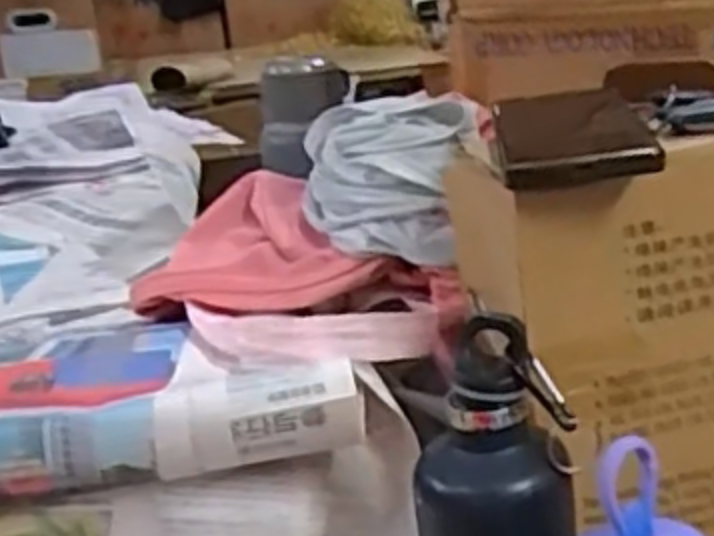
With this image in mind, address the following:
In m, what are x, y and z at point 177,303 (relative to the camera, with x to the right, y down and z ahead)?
(-0.104, 0.020, 0.720)

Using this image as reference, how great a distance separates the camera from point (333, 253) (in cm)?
73.4

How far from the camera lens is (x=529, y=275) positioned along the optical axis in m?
0.558

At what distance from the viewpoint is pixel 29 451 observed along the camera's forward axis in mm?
529

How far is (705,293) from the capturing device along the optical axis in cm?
58.0

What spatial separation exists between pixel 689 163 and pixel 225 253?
335 mm

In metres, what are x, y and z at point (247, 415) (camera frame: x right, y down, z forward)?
(-0.046, 0.066, 0.531)

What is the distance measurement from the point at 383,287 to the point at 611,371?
7.77 inches

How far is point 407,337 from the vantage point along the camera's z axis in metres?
0.628

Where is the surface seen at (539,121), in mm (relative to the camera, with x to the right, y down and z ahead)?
(113, -91, 687)

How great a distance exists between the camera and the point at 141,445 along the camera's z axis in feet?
1.735

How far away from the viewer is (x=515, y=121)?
690 millimetres

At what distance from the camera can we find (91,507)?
1.884ft

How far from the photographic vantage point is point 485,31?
0.872 m

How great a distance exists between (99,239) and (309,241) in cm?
36.6
